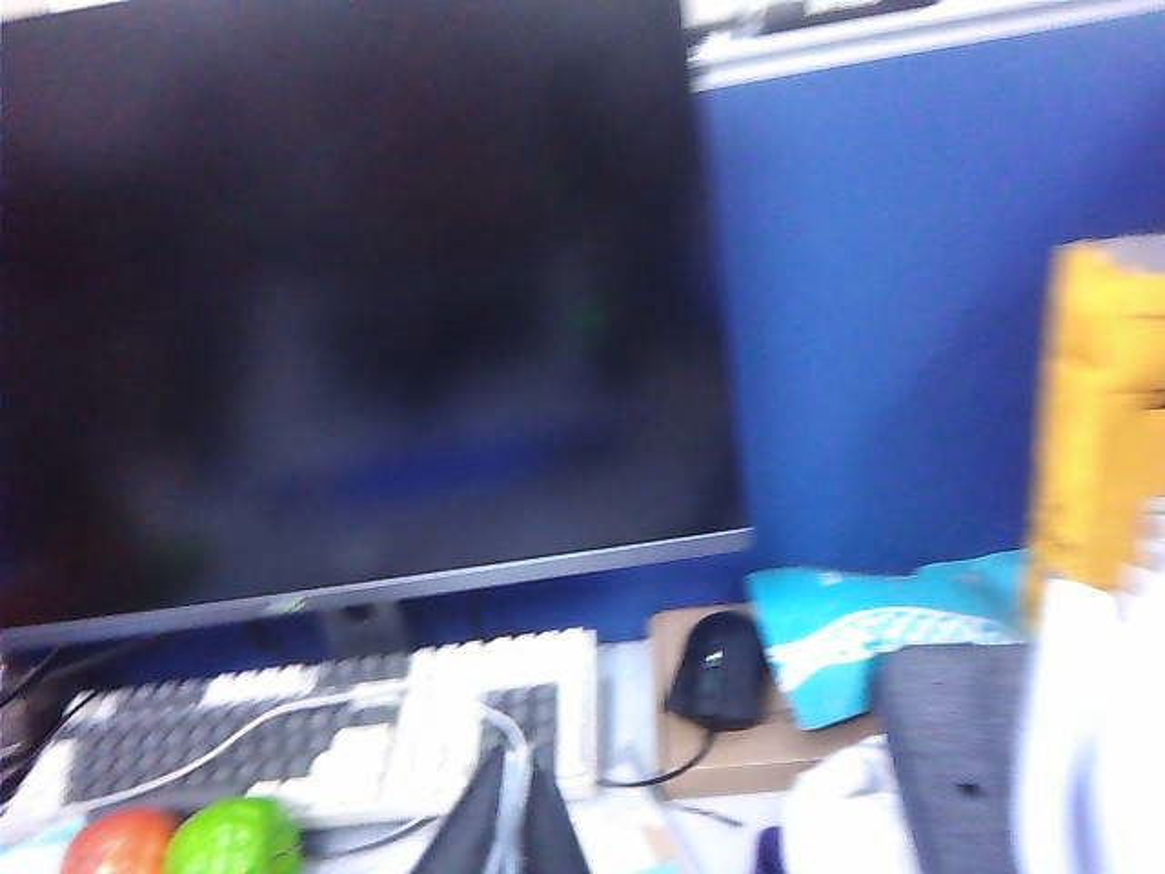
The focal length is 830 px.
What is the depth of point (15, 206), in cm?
43.8
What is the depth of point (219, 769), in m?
0.606
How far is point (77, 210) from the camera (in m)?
0.440
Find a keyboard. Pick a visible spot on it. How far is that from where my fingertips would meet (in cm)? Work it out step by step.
Where the fingertips would meet: pixel (515, 756), depth: about 9.6 cm
Keyboard: pixel (390, 751), depth: about 59.7 cm
Ahead = object depth - fingertip depth = 59.7 - 9.6 = 50.1 cm
Right of the fingertips: about -13.7 cm
Down from the fingertips: about 19.0 cm
Total distance = sqrt(ahead^2 + right^2 + down^2) = sqrt(50.1^2 + (-13.7)^2 + 19.0^2) = 55.3 cm
